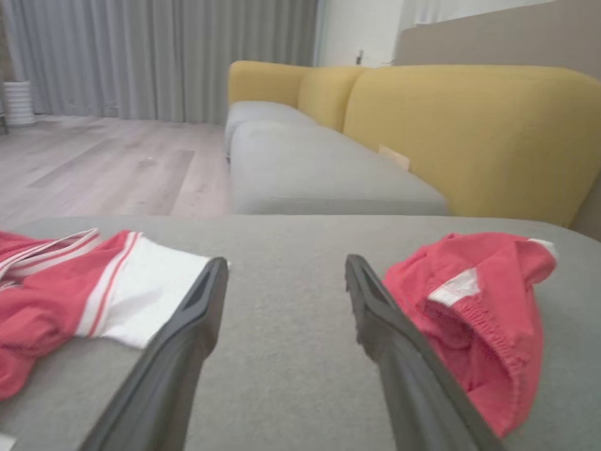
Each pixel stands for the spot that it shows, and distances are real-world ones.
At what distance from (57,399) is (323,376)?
192mm

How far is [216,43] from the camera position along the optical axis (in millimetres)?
3358

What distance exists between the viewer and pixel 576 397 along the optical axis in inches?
9.88

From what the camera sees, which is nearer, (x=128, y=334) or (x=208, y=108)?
(x=128, y=334)

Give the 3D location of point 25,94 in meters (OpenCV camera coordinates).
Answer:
(-2.426, -1.164, 2.535)

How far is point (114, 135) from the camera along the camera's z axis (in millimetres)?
2609

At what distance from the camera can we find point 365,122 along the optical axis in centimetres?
147.7

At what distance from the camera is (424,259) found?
0.28 m

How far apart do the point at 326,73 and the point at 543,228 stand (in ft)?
5.93

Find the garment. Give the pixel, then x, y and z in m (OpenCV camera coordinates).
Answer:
(478, 314), at (0.131, 0.066, 0.227)

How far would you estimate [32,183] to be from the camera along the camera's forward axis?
1.47 m

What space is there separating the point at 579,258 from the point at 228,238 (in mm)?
548

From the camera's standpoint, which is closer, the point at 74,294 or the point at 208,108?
the point at 74,294

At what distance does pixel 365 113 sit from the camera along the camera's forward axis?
150.1 centimetres

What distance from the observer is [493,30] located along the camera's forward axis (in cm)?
116.3

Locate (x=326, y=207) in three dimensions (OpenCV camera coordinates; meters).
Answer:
(0.061, -0.042, 0.735)

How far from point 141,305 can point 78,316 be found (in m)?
0.05

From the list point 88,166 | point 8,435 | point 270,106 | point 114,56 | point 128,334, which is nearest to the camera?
point 8,435
